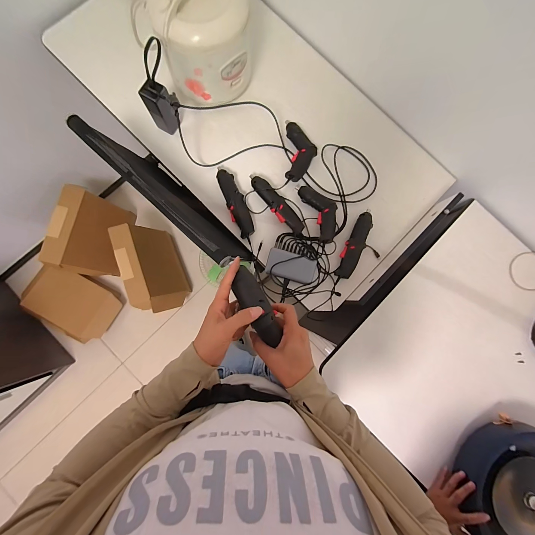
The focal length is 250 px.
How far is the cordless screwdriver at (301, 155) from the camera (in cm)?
73.4
